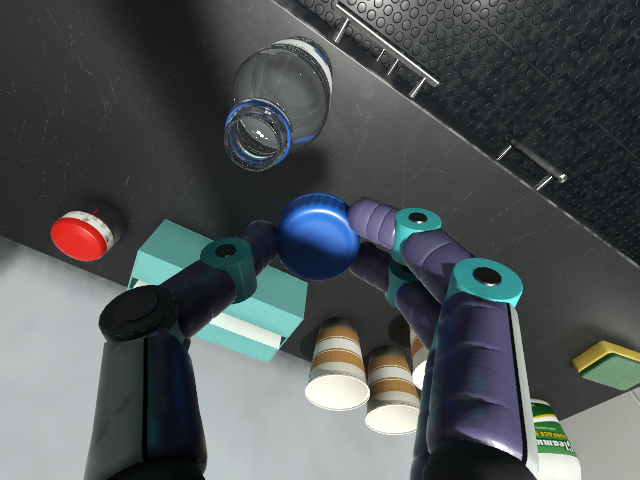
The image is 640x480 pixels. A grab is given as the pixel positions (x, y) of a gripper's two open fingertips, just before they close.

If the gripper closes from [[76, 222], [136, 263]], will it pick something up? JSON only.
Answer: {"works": false, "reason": "finger_hits_object"}

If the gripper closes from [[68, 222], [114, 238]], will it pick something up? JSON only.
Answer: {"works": false, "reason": "too_narrow"}

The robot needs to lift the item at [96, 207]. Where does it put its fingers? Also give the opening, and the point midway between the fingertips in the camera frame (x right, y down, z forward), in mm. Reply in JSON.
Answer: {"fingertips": [[60, 205], [119, 251]], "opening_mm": 83, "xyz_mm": [-287, -13, 401]}

